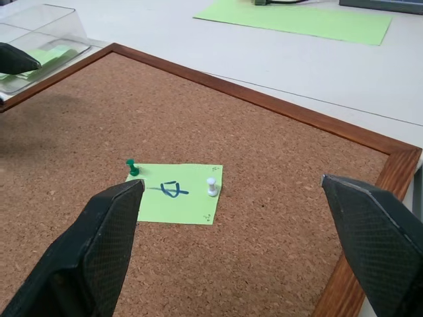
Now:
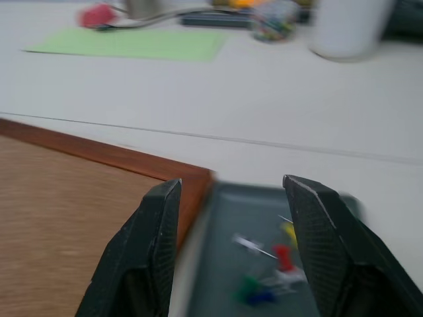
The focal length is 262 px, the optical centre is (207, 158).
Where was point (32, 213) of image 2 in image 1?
[264, 154]
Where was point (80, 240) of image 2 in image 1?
[312, 181]
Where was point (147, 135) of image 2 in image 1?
[335, 108]
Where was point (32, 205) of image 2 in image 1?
[261, 147]
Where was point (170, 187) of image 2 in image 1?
on the gripper
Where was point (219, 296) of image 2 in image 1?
out of view
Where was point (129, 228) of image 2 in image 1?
on the gripper
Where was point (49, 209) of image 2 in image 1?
[278, 153]
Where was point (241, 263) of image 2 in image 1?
out of view
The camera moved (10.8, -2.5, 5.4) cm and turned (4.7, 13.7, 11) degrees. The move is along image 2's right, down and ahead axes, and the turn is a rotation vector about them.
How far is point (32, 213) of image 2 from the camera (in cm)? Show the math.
Match in image 1: (264, 154)
Lens distortion: small
Corrected for the turn = (264, 154) rotated by (-4.7, -13.7, -11) degrees = (201, 171)
Parallax in x = 201 - 32 = 169 px
Pixels from centre = 201 - 207 = -6 px
Depth = (focal length * move right - pixels from centre * move ahead) / parallax = (262 * 10.8 - (-6) * 5.4) / 169 = (2829.6 - (-32.4)) / 169 = 2862 / 169 = 16.9 cm
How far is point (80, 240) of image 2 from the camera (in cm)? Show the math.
Match in image 1: (312, 181)
Lens distortion: small
Corrected for the turn = (312, 181) rotated by (-4.7, -13.7, -11) degrees = (250, 187)
Parallax in x = 250 - 80 = 170 px
Pixels from centre = 250 - 207 = 43 px
Depth = (focal length * move right - pixels from centre * move ahead) / parallax = (262 * 10.8 - 43 * 5.4) / 170 = (2829.6 - 232.2) / 170 = 2597.4 / 170 = 15.3 cm
